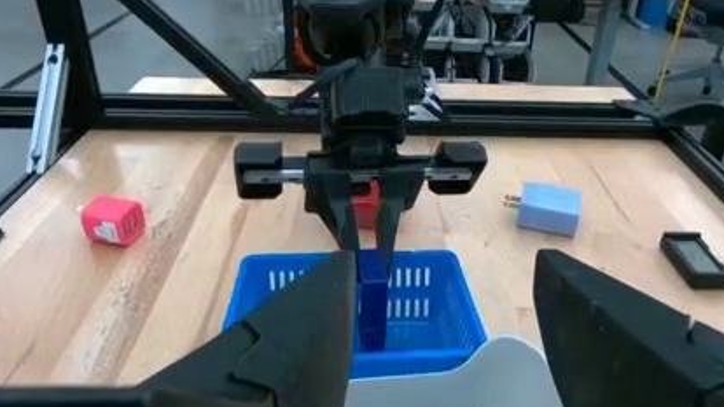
| estimated 3D distance, the spot at pixel <287, 365> to the spot at pixel <520, 48> | 89.4 inches |
| estimated 3D distance, the spot at pixel <32, 343> to the spot at pixel <616, 70> | 125.4 inches |
| estimated 3D distance, the spot at pixel <67, 213> to the spot at pixel <481, 392> | 16.4 inches |
| distance camera to the spot at pixel <287, 365> | 2.5 inches |
| nearer item, the spot at pixel <378, 131> vs the spot at pixel <481, 392> | The spot at pixel <481, 392> |
| depth to the spot at pixel <67, 213> | 21.1 inches |
| farther from lens, the spot at pixel <616, 70> or the spot at pixel <32, 343> | The spot at pixel <616, 70> |
| the spot at pixel <520, 48> observed depth | 84.7 inches |
